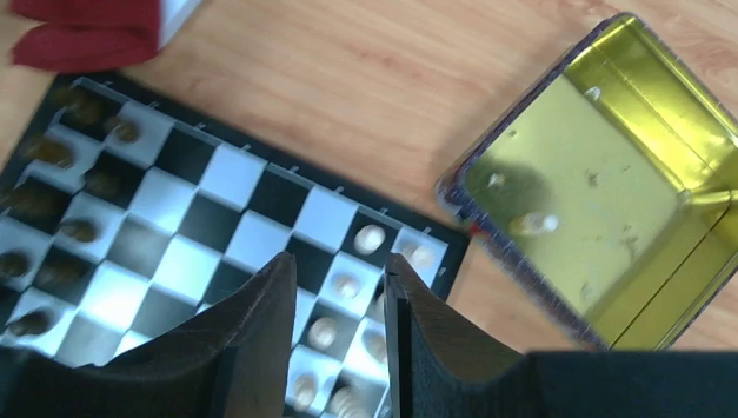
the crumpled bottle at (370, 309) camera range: no crumpled bottle visible
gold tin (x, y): (619, 179)
